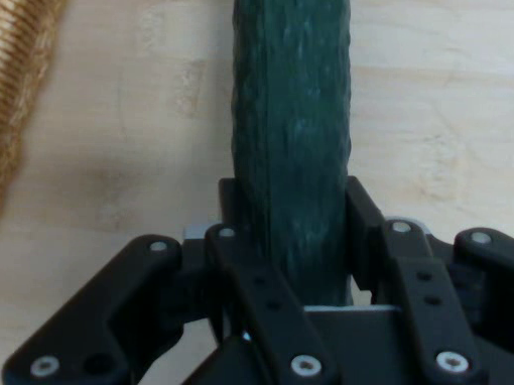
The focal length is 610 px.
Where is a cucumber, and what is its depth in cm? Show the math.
Location: (290, 100)
Edges: (232, 103), (349, 103)
Apparent size = 349 - 232 = 117 px
True size ≈ 3.4 cm
Depth = focal length * true size / apparent size = 610 * 3.4 / 117 = 17.7 cm
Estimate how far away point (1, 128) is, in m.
0.193
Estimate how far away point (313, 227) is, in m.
0.165
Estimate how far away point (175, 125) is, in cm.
24.1
